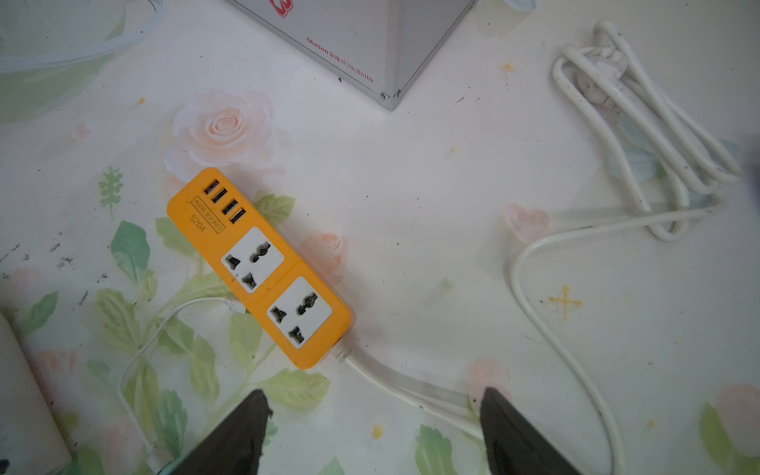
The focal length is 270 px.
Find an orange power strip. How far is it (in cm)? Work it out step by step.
Pixel: (299, 310)
Edge pixels: (182, 188), (331, 346)
Apparent size = √((331 - 182)² + (346 - 188)²) = 217 px
Physical size ≈ 15.7 cm
Distance = focal length × physical size / apparent size = 270 × 15.7 / 217 = 19.5 cm
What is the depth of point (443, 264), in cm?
22.0
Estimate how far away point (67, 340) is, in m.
0.209
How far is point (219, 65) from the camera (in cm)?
26.2
